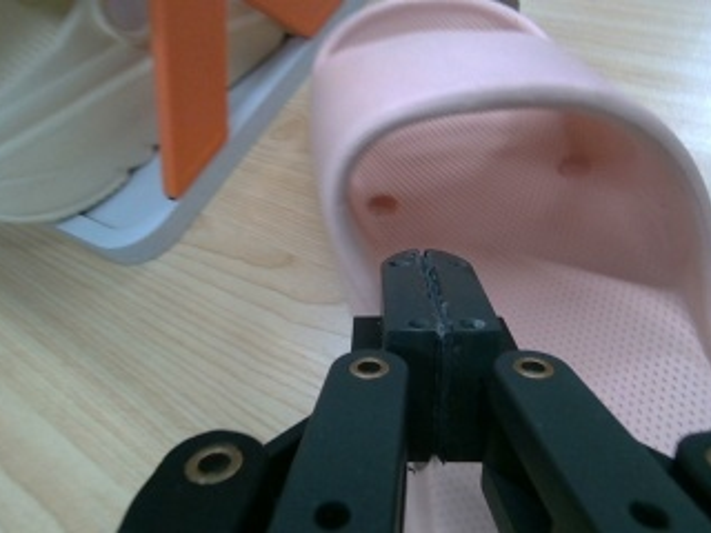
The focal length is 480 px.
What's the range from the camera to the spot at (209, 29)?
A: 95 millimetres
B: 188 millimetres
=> B
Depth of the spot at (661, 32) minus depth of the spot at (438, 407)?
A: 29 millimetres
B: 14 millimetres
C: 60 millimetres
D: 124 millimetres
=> D
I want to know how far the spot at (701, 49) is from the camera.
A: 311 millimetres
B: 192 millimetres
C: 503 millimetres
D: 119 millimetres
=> B
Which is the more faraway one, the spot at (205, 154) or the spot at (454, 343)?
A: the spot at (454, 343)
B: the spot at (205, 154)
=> B
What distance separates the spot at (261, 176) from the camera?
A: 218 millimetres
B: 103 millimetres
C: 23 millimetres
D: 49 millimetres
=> A
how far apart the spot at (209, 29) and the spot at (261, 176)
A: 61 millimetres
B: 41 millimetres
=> A
